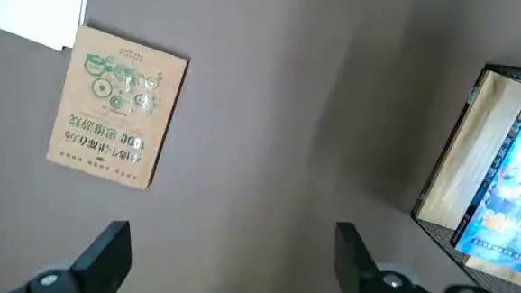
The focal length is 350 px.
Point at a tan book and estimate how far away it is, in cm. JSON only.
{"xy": [123, 84], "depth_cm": 54.7}
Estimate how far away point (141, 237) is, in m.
0.623
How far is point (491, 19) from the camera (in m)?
0.569
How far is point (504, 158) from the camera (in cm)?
44.0
